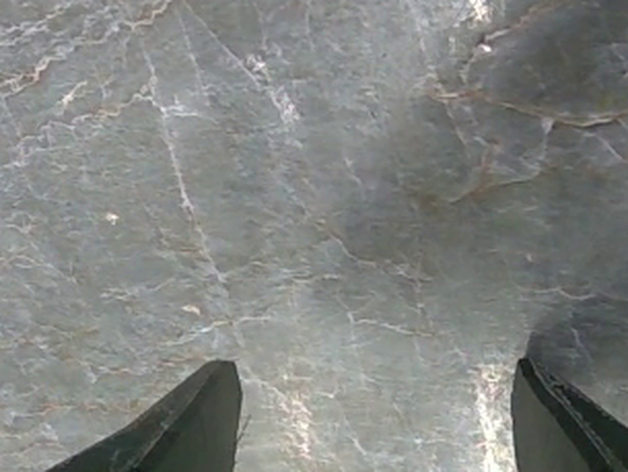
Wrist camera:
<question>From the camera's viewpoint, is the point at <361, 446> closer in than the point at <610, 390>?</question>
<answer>nope</answer>
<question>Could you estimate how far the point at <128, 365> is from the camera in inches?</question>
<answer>8.1</answer>
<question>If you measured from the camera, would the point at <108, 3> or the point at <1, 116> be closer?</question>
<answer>point at <108, 3></answer>
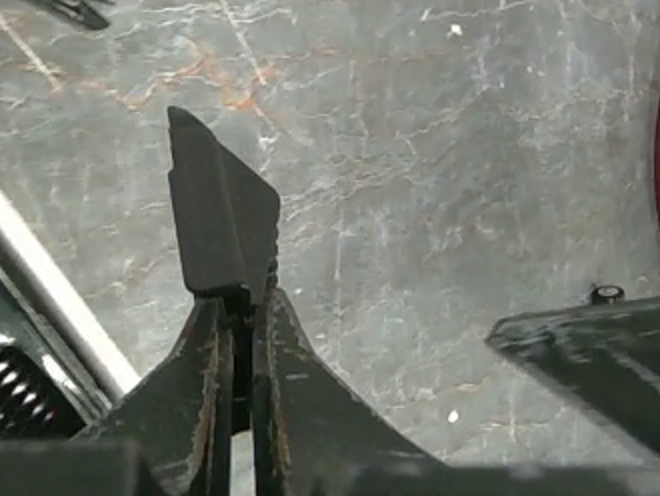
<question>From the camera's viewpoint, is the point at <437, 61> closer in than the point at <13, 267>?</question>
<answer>nope</answer>
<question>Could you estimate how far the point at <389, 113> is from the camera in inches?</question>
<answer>14.7</answer>
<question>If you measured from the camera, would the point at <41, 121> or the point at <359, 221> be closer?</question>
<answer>point at <41, 121></answer>
